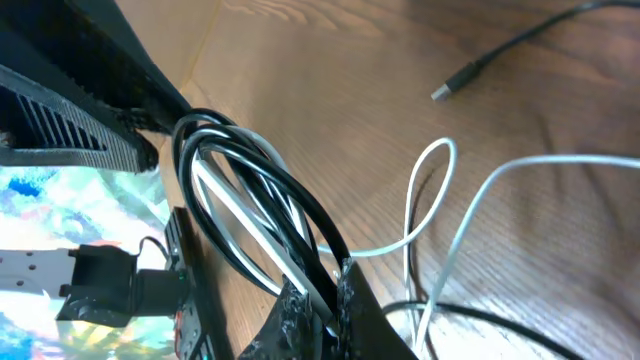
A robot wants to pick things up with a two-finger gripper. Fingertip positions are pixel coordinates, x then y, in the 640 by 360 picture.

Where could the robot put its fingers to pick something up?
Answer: [[443, 76], [464, 99]]

